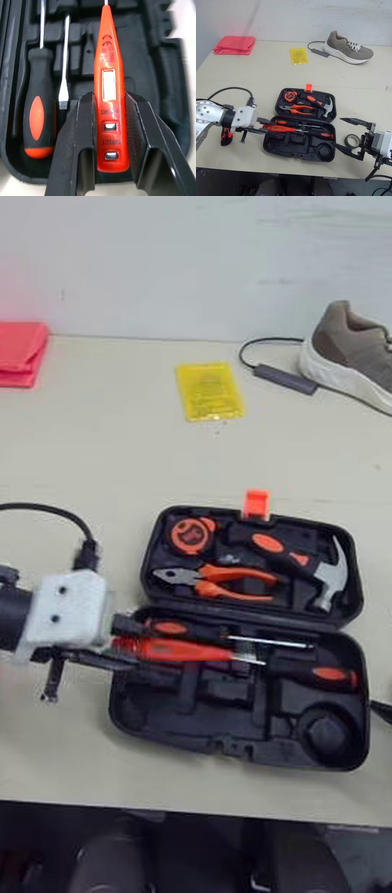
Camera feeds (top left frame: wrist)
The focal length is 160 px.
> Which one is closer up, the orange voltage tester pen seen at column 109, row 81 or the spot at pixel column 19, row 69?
The nearer one is the orange voltage tester pen seen at column 109, row 81.
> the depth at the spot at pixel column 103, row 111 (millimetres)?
I'd say 87mm.
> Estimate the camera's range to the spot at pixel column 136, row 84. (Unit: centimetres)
Around 14.2cm.
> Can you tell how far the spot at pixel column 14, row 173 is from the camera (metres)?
It's roughly 0.104m from the lens.
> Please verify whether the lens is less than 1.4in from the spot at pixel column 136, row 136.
no
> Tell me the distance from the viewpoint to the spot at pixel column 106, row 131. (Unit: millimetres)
I'd estimate 84mm.
